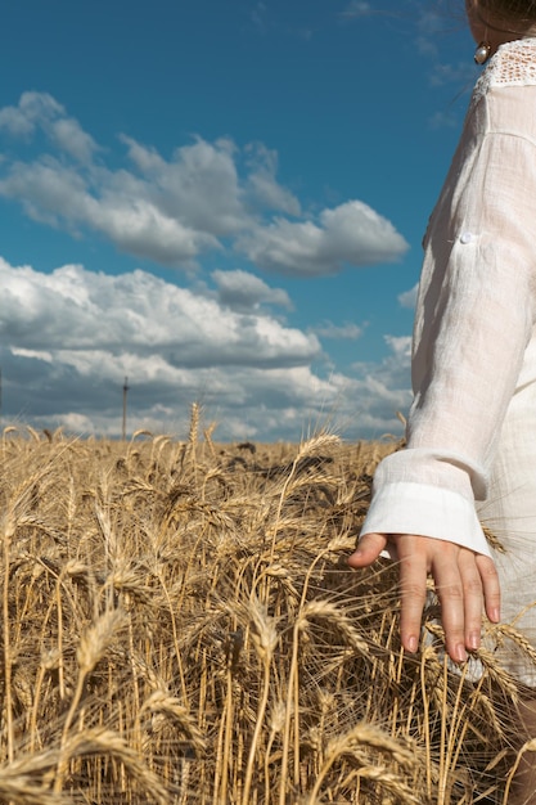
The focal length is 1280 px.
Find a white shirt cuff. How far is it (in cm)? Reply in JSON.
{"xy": [426, 515], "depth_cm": 112.8}
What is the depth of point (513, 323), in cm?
118.2
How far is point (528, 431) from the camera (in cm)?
130.0
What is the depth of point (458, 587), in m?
1.117
